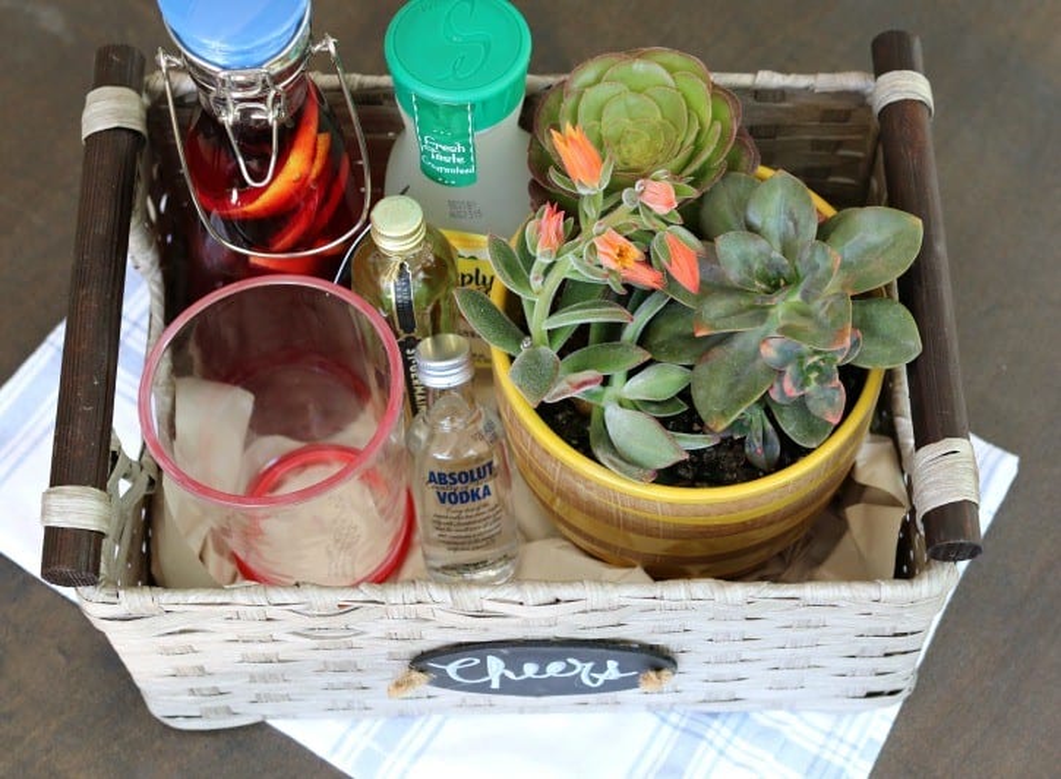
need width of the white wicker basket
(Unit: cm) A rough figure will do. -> approx. 30 centimeters
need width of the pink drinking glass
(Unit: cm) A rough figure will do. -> approx. 11 centimeters
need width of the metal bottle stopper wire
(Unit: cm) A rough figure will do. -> approx. 8 centimeters
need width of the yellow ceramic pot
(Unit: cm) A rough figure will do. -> approx. 16 centimeters
